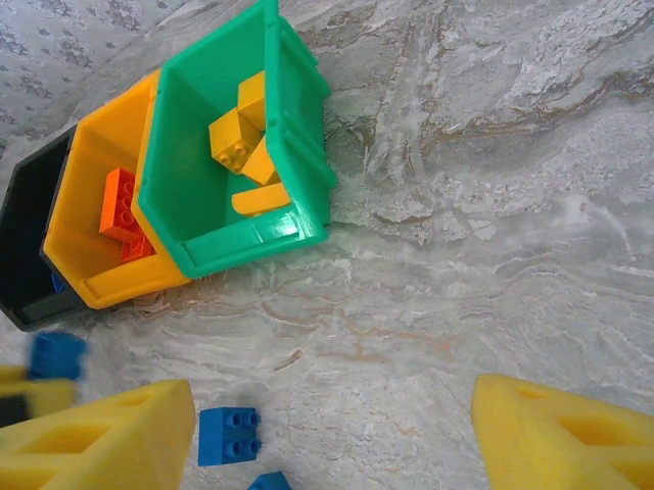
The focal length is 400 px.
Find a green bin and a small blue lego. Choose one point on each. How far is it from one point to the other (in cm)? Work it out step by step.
Green bin: at (187, 188), depth ~ 30.9 cm
Small blue lego: at (228, 429), depth ~ 24.2 cm
Difference in the image plane ~ 16.4 cm
Depth difference = 30.9 - 24.2 = 6.7 cm
Straight-line distance = sqrt(difference in the image plane**2 + depth difference**2) = sqrt(16.4**2 + 6.7**2) = 17.7 cm
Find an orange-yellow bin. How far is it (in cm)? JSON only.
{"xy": [112, 137], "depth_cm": 39.3}
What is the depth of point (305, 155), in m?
0.250
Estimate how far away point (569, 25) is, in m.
0.244
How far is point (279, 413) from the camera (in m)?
0.256
